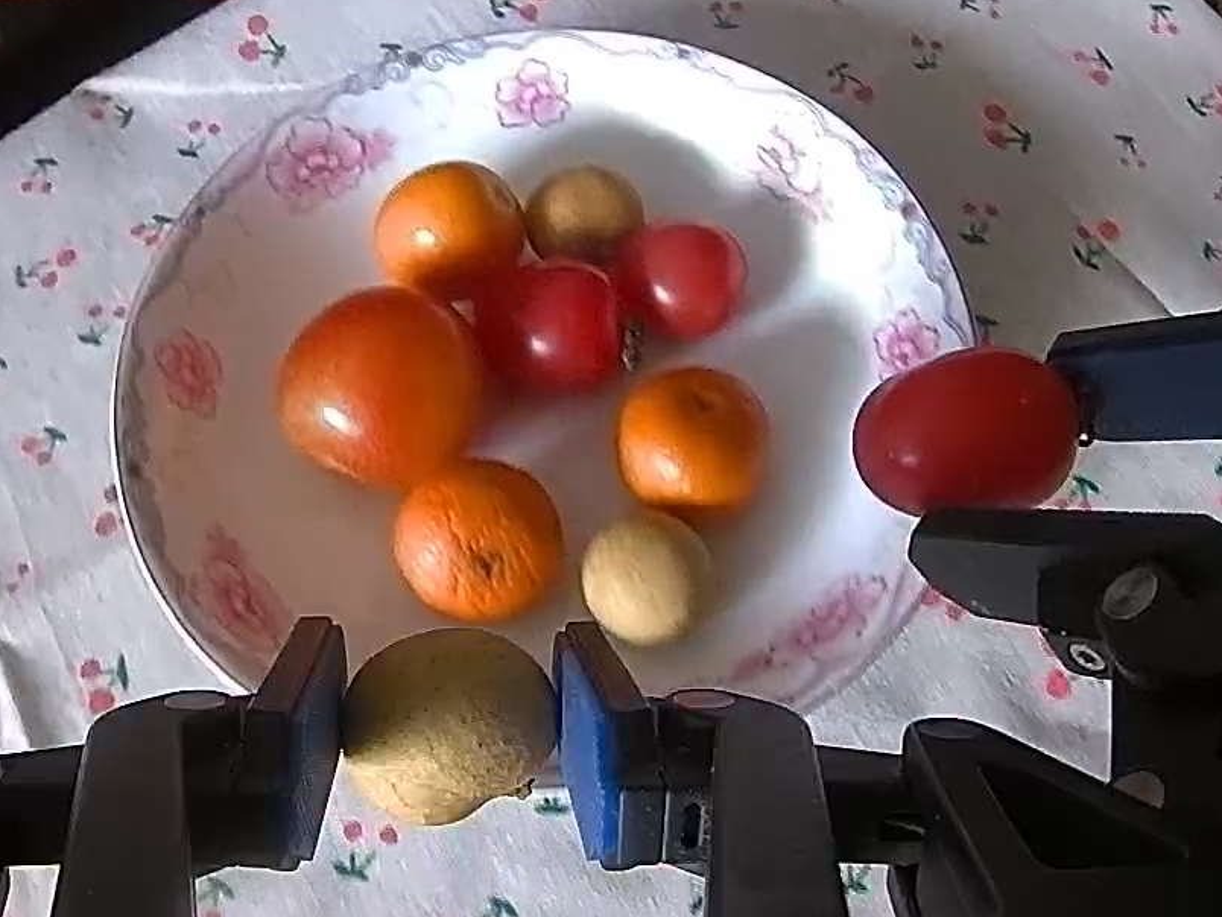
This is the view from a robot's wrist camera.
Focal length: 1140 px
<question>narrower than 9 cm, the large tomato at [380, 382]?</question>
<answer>yep</answer>
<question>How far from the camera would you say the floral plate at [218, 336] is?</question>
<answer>26.1 cm</answer>
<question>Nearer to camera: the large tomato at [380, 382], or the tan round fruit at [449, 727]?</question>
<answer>the tan round fruit</answer>
